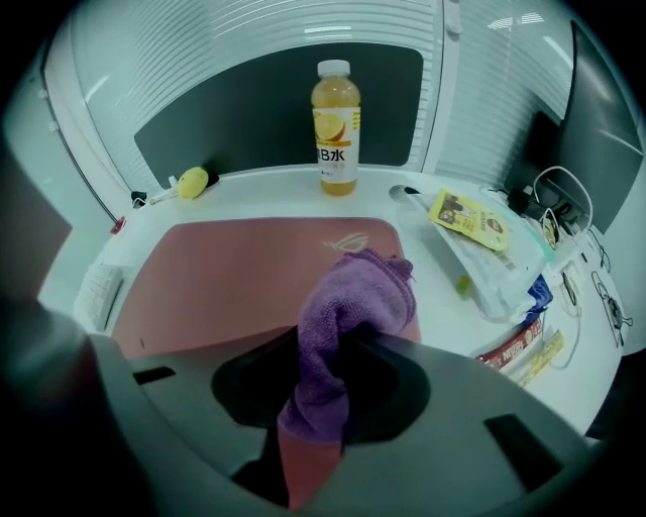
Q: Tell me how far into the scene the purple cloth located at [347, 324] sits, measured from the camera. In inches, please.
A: about 3.6 inches
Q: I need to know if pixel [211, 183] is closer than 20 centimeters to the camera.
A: nope
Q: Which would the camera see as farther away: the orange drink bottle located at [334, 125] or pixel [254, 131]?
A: pixel [254, 131]
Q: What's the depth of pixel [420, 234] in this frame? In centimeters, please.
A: about 18.3 centimeters
